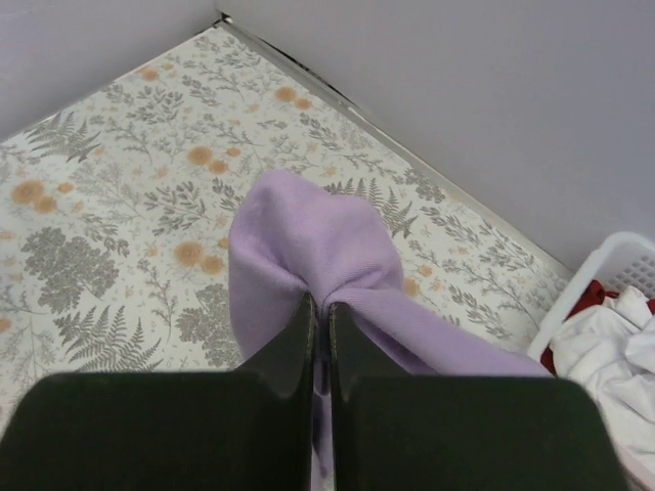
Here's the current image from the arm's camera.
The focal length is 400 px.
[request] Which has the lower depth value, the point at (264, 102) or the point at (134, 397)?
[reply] The point at (134, 397)
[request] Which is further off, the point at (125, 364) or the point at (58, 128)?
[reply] The point at (58, 128)
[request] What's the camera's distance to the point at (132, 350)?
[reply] 51.4 cm
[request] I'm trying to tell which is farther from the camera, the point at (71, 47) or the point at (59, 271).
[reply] The point at (71, 47)
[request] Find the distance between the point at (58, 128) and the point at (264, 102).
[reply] 35.1 cm
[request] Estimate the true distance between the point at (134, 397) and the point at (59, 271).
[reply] 63.6 cm
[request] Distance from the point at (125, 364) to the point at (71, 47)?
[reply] 56.1 cm
